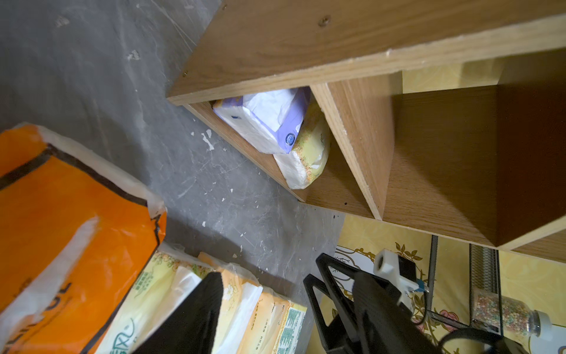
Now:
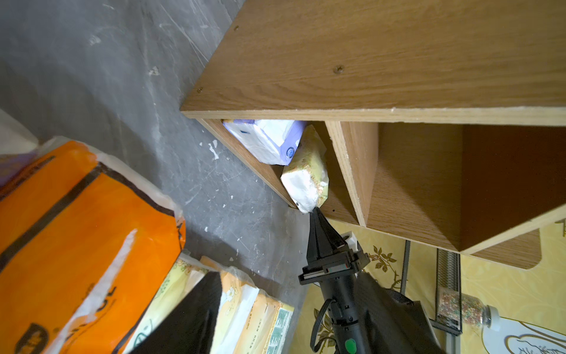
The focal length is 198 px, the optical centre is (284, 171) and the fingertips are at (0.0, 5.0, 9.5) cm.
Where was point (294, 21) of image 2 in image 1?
out of view
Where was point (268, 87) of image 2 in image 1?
[248, 57]
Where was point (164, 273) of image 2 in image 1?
[137, 268]
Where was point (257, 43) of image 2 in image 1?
[243, 16]
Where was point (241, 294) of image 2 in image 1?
[241, 293]
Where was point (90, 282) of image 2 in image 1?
[26, 277]
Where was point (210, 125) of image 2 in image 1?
[198, 112]
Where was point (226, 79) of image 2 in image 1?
[210, 58]
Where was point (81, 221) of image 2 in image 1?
[19, 209]
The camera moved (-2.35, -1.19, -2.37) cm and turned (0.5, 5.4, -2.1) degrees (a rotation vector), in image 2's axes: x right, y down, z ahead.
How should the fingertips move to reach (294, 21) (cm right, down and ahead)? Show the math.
Match in image 1: out of view, so can't triangulate
Estimated depth: about 18.9 cm
Right of the camera: about 1.0 cm
Down from the camera: about -13.5 cm
From the fingertips = (right, down, depth) - fingertips = (1.0, -13.5, 18.9) - (0.0, 5.0, 9.5) = (1.0, -18.5, 9.4) cm
Between the fingers? no
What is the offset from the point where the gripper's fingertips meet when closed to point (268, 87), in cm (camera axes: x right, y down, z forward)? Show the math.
Match in image 1: (248, 57)
Lens distortion: small
Corrected for the turn = (248, 57) rotated by (-0.5, -5.4, 2.1) degrees = (233, 55)
Disparity in x = 233 - 268 = -35 px
Pixels from centre = 233 - 284 = -51 px
Depth = (focal length * move right - pixels from centre * move ahead) / disparity = (198 * (-2.35) - (-51) * (-2.37)) / (-35) = (-465.3 - 120.87) / (-35) = -586.17 / (-35) = 16.7 cm
Right of the camera: about -1.3 cm
Down from the camera: about -6.7 cm
From the fingertips = (right, down, depth) - fingertips = (-1.3, -6.7, 16.7) - (0.0, 5.0, 9.5) = (-1.3, -11.7, 7.2) cm
Between the fingers? no
